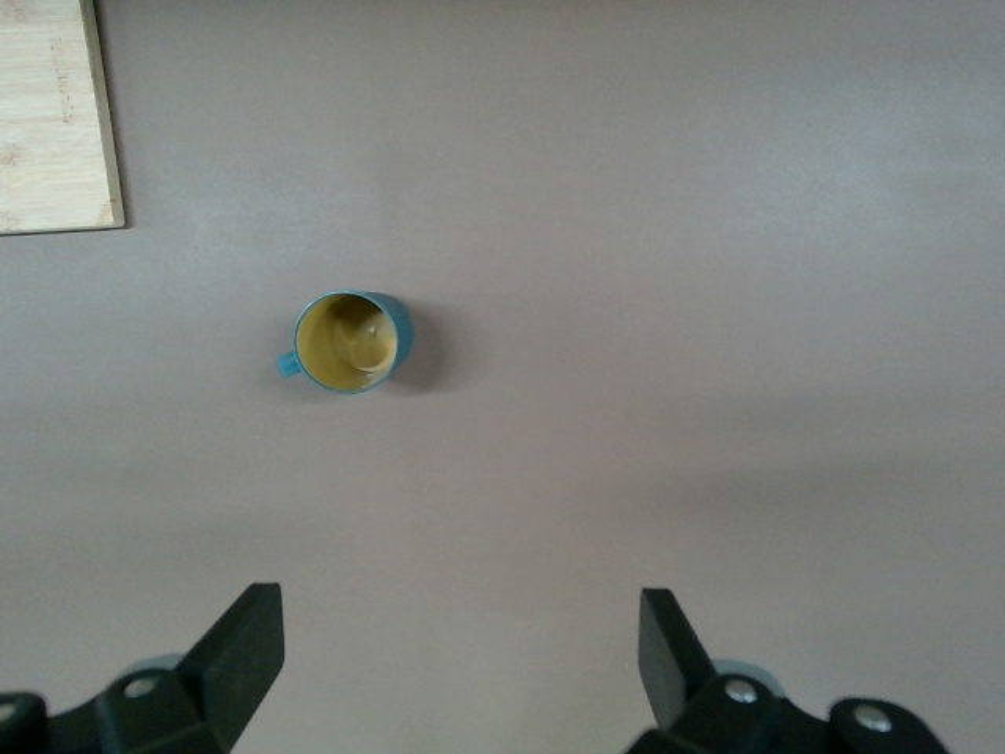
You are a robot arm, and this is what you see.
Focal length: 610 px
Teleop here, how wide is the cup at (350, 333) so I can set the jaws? 3.8 inches
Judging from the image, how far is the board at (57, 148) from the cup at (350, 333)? 11.9 inches
